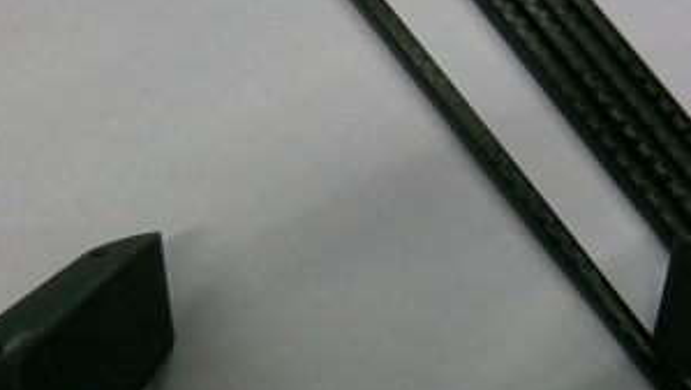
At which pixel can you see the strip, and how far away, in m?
(618, 77), 0.114 m

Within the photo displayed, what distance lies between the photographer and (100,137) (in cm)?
11.8

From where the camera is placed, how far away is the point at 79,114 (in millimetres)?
120

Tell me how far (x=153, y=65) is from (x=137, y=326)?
70mm

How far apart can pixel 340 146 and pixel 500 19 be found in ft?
0.167

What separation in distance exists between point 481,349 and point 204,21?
10.2 cm

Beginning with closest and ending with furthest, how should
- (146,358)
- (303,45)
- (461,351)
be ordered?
(146,358), (461,351), (303,45)

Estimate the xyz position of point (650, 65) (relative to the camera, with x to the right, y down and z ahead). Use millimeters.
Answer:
(74, -31, 118)

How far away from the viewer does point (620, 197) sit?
10.9 centimetres

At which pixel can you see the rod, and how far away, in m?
(502, 160), 0.112 m

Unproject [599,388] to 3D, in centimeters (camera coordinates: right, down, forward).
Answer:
(5.4, 4.1, 10.2)

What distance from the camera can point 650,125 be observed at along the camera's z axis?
0.361ft

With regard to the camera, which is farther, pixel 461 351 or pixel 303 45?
pixel 303 45

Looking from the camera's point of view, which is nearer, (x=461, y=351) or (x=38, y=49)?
(x=461, y=351)

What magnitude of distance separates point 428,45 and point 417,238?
4.9 centimetres

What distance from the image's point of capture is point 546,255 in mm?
108

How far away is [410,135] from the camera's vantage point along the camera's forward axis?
0.379ft

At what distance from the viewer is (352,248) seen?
109 mm

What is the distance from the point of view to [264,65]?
122mm
